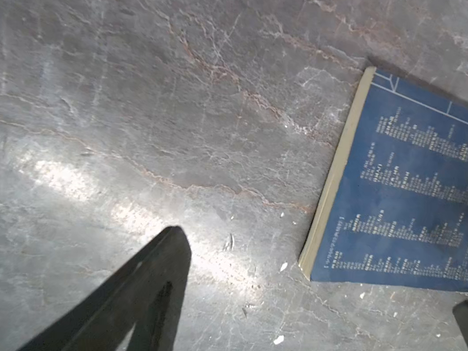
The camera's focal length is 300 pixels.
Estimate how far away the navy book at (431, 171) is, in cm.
21.0
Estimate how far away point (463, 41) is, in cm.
21.2
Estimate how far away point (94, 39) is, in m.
0.13
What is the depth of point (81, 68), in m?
0.13
